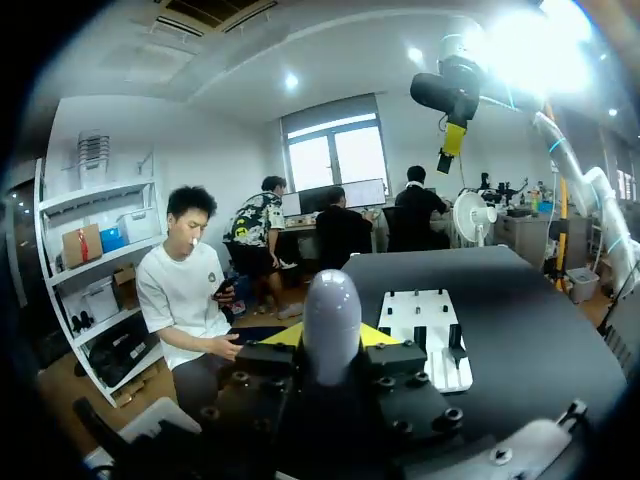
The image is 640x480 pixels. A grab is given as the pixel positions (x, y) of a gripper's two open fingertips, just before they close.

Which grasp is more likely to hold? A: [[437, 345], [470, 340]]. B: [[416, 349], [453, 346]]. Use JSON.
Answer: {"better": "A", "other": "finger_hits_object"}

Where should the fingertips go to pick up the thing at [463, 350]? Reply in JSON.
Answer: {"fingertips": [[436, 346], [471, 340]]}

